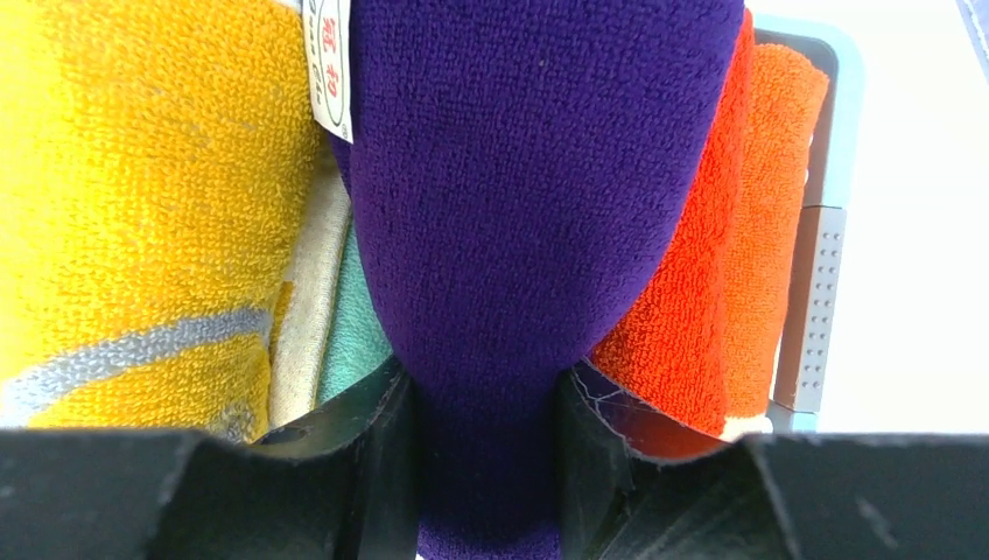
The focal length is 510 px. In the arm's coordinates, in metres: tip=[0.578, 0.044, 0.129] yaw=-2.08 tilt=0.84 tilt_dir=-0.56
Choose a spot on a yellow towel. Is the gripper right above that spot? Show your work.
Yellow towel: at (128, 176)
Where the gripper would land: (486, 338)
Error right in the image ≈ -0.065 m
Error up in the image ≈ 0.038 m
Image right, in the arm's axes = (cos(yaw), sin(yaw)) = (cos(-2.08), sin(-2.08)) = (-0.487, -0.873)
Image up, in the arm's axes = (-sin(yaw), cos(yaw)) = (0.873, -0.487)
Move = error right · image right + error up · image up = -0.065 · (-0.487, -0.873) + 0.038 · (0.873, -0.487) = (0.065, 0.038) m
Target = tip + move = (0.578, 0.044) + (0.065, 0.038) = (0.643, 0.082) m
Distance to move = √(0.065² + 0.038²) = 0.075 m
Lined up (within 0.02 m)? 0.075 ≥ 0.02, so no
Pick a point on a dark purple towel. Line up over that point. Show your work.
Dark purple towel: at (525, 233)
Where the gripper would land: (486, 338)
Error right in the image ≈ 0.005 m
Error up in the image ≈ 0.029 m
Image right, in the arm's axes = (cos(yaw), sin(yaw)) = (cos(-2.08), sin(-2.08)) = (-0.487, -0.873)
Image up, in the arm's axes = (-sin(yaw), cos(yaw)) = (0.873, -0.487)
Move = error right · image right + error up · image up = 0.005 · (-0.487, -0.873) + 0.029 · (0.873, -0.487) = (0.023, -0.018) m
Target = tip + move = (0.578, 0.044) + (0.023, -0.018) = (0.601, 0.026) m
Distance to move = √(0.023² + (-0.018)²) = 0.029 m
Lined up before the move (within 0.02 m)? 0.029 ≥ 0.02, so no
